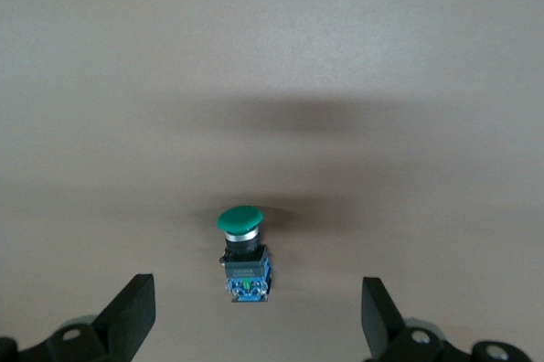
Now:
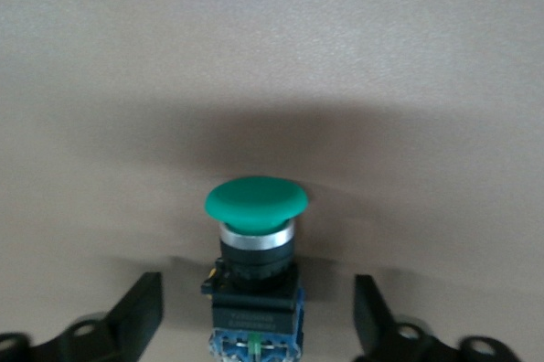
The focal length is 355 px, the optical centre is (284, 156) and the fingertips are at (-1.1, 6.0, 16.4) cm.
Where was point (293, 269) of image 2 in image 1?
[262, 248]
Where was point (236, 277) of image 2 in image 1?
[234, 254]
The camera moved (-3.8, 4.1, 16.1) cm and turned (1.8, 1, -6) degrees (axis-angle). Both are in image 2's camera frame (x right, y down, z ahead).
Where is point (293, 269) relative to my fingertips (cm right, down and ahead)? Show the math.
In image 1: (262, 248)
Lens distortion: small
Corrected for the turn = (262, 248) rotated by (-1.8, -1, 6) degrees = (245, 257)
Parallax in x = 245 - 293 = -48 px
Pixels from centre = 245 - 284 = -39 px
Depth = (focal length * move right - pixels from centre * move ahead) / parallax = (355 * (-3.8) - (-39) * 16.1) / (-48) = (-1349 - (-627.9)) / (-48) = -721.1 / (-48) = 15.0 cm
Right of the camera = (x - centre x) * depth / focal length = (293 - 284) * 15.0 / 355 = 0.4 cm
Down from the camera = (y - centre y) * depth / focal length = (269 - 156) * 15.0 / 355 = 4.8 cm
From the fingertips = (right, down, depth) - fingertips = (0.4, 4.8, 15.0) - (-1.1, 6.0, 16.4) = (1.5, -1.2, -1.4) cm
Between the fingers? maybe
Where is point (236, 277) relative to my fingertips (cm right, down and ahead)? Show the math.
In image 1: (234, 254)
Lens distortion: small
Corrected for the turn = (234, 254) rotated by (-1.8, -1, 6) degrees = (217, 260)
Parallax in x = 217 - 236 = -19 px
Pixels from centre = 217 - 284 = -67 px
Depth = (focal length * move right - pixels from centre * move ahead) / parallax = (355 * (-3.8) - (-67) * 16.1) / (-19) = (-1349 - (-1078.7)) / (-19) = -270.3 / (-19) = 14.2 cm
Right of the camera = (x - centre x) * depth / focal length = (236 - 284) * 14.2 / 355 = -1.9 cm
Down from the camera = (y - centre y) * depth / focal length = (277 - 156) * 14.2 / 355 = 4.8 cm
From the fingertips = (right, down, depth) - fingertips = (-1.9, 4.8, 14.2) - (-1.1, 6.0, 16.4) = (-0.8, -1.2, -2.2) cm
Between the fingers? maybe
